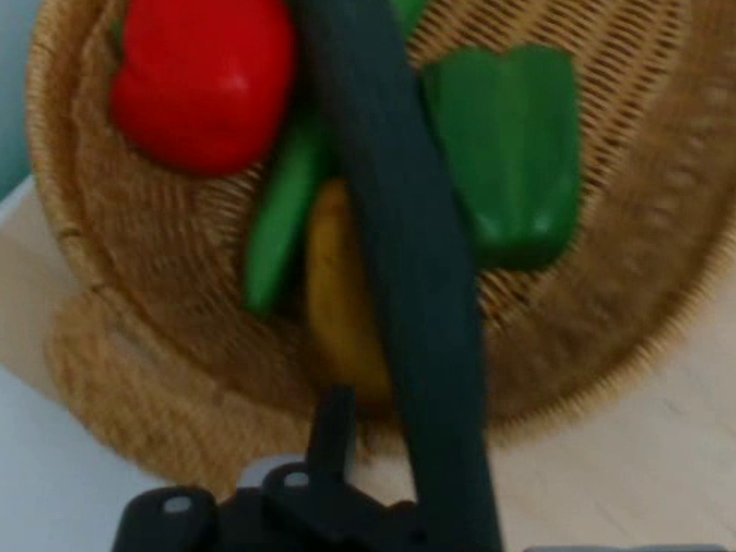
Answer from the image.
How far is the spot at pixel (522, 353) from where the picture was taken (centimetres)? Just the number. 36.0
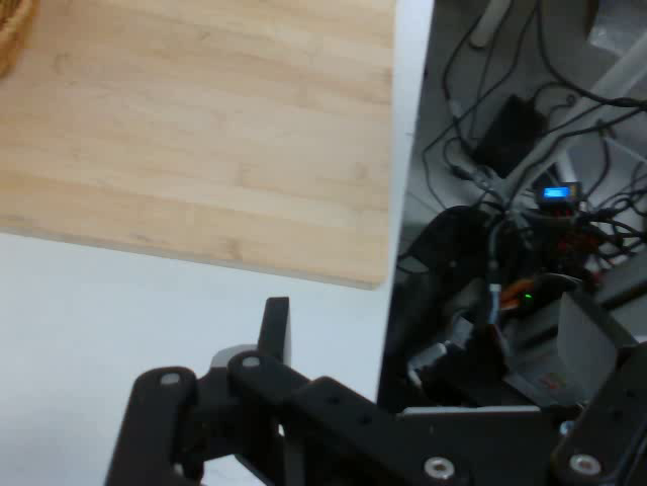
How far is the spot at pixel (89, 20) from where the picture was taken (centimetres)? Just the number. 56.1
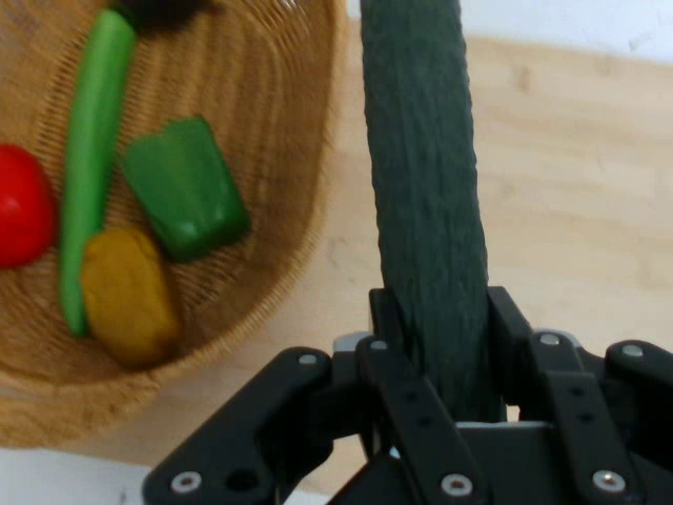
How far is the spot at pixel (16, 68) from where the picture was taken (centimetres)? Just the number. 46.8
